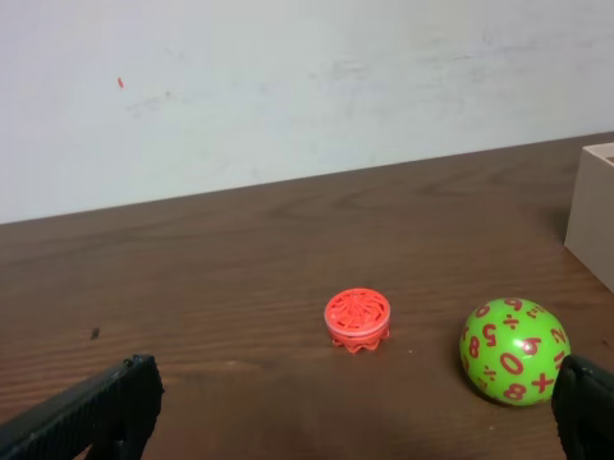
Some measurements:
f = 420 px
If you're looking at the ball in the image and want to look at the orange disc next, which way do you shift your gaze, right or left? left
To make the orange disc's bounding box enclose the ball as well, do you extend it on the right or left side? right
